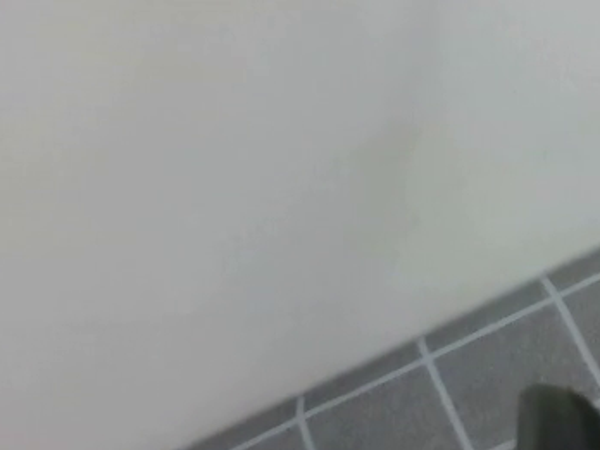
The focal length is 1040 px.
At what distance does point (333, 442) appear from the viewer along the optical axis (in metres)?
0.36

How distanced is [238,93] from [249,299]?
0.08 m

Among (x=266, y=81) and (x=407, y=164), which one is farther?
(x=407, y=164)

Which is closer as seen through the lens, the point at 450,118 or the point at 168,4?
the point at 168,4

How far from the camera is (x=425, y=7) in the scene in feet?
0.98

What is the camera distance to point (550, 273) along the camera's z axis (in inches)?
14.66

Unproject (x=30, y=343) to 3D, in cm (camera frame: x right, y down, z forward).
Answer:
(-8.6, 3.8, 34.2)

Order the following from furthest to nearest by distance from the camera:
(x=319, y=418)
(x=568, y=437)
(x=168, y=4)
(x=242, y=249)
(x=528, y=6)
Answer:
(x=319, y=418)
(x=242, y=249)
(x=528, y=6)
(x=168, y=4)
(x=568, y=437)

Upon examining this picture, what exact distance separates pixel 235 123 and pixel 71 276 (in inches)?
2.85

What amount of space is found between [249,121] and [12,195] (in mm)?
71

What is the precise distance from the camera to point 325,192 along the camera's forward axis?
1.085 feet

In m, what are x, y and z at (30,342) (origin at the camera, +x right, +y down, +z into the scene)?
(-0.086, 0.038, 0.342)

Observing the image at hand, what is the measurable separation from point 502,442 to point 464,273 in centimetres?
6.2

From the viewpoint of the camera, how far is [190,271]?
0.34 m

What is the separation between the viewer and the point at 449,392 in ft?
1.17

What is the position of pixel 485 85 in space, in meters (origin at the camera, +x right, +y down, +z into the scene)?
(0.057, -0.043, 0.319)

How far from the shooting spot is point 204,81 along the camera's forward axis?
0.30 m

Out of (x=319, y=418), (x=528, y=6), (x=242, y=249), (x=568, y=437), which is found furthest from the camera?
(x=319, y=418)

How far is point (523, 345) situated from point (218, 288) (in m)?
0.11

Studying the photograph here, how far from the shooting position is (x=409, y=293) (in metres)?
0.36

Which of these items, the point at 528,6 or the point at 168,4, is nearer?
the point at 168,4

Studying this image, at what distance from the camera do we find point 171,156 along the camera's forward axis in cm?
31.1

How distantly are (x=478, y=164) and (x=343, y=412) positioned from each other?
0.333ft
